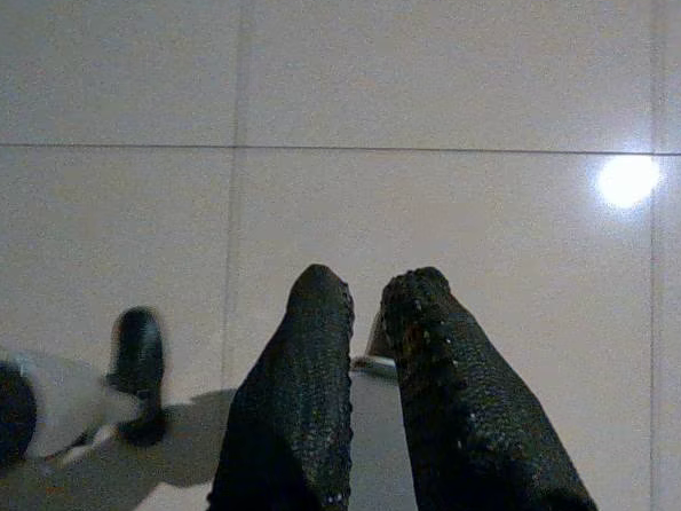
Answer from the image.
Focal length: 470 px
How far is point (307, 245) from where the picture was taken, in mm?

659mm

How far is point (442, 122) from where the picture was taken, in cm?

65.8cm

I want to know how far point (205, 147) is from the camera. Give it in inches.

27.2in

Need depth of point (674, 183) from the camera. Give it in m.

0.622m

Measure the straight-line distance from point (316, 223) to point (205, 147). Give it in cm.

20.8cm

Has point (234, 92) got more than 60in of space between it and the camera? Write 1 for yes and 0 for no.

0

